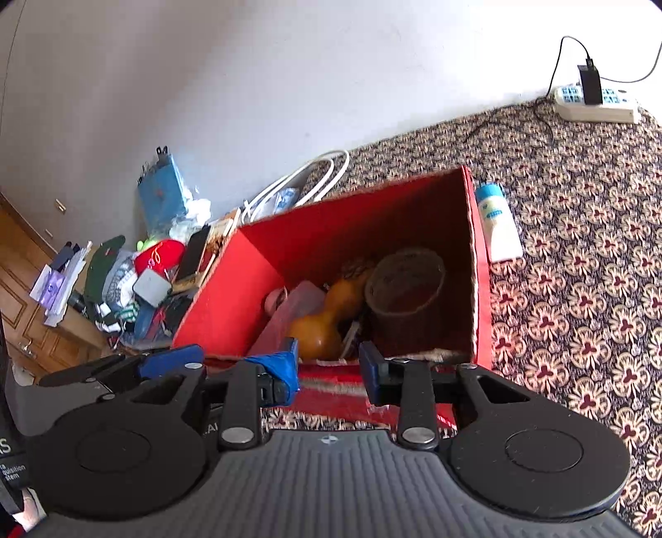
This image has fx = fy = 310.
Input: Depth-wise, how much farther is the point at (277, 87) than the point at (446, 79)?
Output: 4.0 inches more distance.
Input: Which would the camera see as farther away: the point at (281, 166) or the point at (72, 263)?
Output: The point at (72, 263), I'd say.
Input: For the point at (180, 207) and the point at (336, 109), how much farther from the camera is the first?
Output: The point at (180, 207) is farther by 7.5 inches.
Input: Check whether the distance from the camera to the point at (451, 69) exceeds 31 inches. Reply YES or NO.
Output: NO
